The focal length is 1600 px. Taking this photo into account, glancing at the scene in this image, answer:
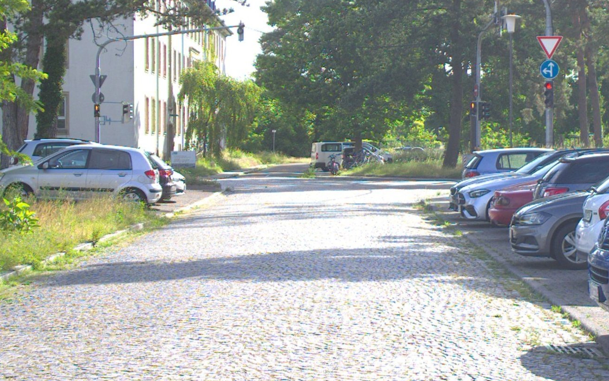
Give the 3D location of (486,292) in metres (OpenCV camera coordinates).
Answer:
(1.93, 1.07, 16.93)

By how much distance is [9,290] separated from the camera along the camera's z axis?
17425mm

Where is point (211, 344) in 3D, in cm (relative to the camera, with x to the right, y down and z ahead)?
(-71, 117, 1229)

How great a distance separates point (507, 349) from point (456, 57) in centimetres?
6522

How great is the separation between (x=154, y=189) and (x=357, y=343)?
23241mm

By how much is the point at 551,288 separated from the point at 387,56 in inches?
2410

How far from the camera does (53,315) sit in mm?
14546

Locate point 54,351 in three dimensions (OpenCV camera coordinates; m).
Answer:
(-1.87, 1.20, 12.06)

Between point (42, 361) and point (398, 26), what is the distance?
66585 mm

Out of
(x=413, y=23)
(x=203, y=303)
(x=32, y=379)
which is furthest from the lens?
(x=413, y=23)

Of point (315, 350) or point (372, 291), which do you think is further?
point (372, 291)

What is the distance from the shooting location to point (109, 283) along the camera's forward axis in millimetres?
17796

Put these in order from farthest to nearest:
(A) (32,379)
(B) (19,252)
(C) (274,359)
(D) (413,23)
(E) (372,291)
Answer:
(D) (413,23) > (B) (19,252) > (E) (372,291) > (C) (274,359) > (A) (32,379)

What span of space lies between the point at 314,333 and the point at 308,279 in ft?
15.9

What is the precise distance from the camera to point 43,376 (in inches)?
419

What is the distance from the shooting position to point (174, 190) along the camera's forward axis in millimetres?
38032

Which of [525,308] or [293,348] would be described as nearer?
[293,348]

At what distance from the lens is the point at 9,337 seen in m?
13.0

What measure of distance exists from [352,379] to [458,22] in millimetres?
69083

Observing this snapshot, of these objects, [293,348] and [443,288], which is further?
[443,288]

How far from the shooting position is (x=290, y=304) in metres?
15.1

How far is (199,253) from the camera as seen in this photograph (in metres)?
22.2

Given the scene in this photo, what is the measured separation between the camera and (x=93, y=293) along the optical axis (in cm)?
1674
